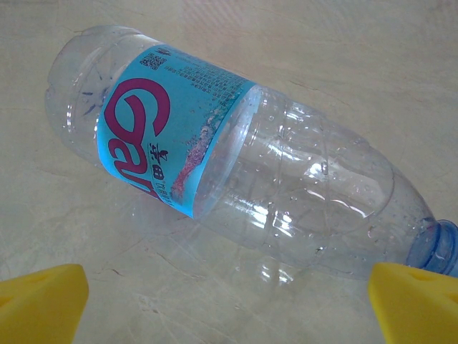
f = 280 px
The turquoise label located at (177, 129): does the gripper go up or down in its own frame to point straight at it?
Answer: up
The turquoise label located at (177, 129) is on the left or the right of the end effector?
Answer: left
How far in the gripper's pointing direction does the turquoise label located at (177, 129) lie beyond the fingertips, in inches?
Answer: 1.3
